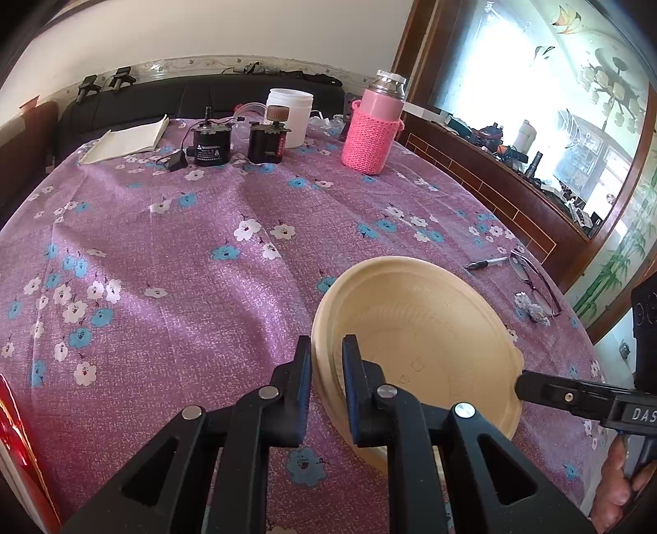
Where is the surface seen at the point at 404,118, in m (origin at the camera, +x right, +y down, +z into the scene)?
(0.459, -0.938, 1.233)

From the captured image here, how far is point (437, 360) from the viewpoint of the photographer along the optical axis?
0.165m

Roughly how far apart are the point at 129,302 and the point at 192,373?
7.6 centimetres

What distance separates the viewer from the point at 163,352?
13.3 cm

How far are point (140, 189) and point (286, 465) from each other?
0.335 metres

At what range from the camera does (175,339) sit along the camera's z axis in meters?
0.142

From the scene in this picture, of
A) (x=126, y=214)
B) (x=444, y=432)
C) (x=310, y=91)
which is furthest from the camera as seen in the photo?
(x=310, y=91)

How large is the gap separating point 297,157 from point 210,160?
14.6cm

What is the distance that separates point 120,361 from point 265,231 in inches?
6.26

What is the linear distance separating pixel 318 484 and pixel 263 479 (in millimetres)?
82

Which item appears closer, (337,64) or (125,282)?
(125,282)

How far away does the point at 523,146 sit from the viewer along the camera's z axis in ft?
2.647

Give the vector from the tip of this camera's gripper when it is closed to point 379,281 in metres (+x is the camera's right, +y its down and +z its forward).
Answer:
(0.034, -0.032, 0.033)

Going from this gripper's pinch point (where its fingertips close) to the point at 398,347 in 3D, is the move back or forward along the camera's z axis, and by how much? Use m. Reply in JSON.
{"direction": "forward", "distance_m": 0.037}

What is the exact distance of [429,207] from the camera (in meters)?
0.380

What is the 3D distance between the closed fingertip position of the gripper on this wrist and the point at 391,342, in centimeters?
6.0

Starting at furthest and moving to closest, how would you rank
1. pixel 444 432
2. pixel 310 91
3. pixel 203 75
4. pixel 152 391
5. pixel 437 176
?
pixel 310 91 > pixel 203 75 > pixel 437 176 > pixel 152 391 > pixel 444 432

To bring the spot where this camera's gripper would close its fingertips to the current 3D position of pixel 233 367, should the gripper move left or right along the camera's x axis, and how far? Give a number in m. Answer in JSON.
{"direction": "left", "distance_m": 0.058}

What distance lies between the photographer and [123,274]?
0.158m

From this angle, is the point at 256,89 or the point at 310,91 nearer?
the point at 256,89

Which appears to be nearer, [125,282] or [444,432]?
[444,432]

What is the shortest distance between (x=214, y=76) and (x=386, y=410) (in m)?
1.602

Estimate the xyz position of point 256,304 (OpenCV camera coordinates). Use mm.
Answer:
(-51, 20, 175)

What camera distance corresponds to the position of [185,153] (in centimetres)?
31.6

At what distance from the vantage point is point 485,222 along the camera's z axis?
0.396m

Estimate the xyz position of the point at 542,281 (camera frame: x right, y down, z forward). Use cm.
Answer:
(36.2, 0.7, 31.1)

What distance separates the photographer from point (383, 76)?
11.81 inches
